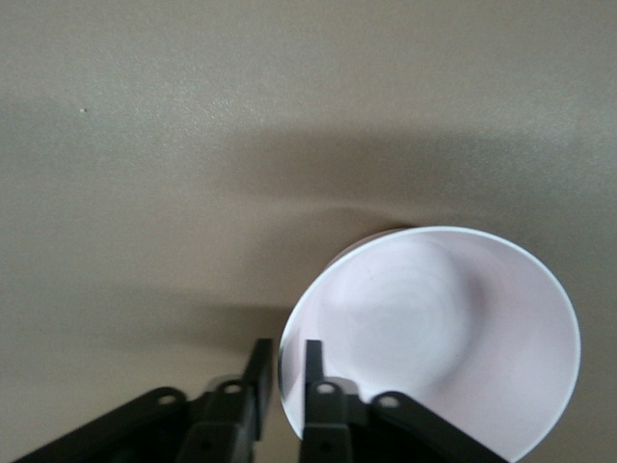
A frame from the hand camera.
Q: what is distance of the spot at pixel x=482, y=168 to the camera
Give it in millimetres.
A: 167 mm
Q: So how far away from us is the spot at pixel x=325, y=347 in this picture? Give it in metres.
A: 0.182 m
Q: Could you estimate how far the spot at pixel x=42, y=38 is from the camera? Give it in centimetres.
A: 15.2 cm
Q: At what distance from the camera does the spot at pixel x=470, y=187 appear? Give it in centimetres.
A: 16.8 cm
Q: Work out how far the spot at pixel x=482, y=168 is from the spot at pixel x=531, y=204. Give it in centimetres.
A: 3.0 cm
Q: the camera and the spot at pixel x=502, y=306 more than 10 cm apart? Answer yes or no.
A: yes
